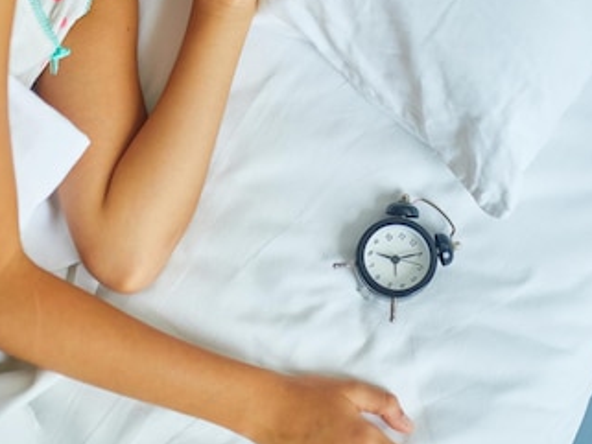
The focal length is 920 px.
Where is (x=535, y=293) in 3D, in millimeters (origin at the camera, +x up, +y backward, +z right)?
(-74, -953, 247)

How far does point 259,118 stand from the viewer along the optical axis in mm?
1025

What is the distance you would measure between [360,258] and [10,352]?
1.15 feet

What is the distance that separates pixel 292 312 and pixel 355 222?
12 cm

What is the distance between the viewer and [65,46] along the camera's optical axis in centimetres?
100

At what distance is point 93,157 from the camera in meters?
1.01

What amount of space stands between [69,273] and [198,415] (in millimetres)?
262

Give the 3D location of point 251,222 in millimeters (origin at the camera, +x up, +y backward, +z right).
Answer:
(0, -983, -47)

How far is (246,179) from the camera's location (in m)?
1.00

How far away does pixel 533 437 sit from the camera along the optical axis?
0.92 meters

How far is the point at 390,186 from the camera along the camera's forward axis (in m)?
0.99

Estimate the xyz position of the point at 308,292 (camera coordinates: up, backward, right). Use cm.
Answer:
(-7, -95, 1)

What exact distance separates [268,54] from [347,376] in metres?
0.37

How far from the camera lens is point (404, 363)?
930mm

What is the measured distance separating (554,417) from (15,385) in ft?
1.74

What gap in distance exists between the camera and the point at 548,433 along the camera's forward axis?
928 mm

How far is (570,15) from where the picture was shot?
2.92 ft

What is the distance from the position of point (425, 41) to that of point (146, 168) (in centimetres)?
32
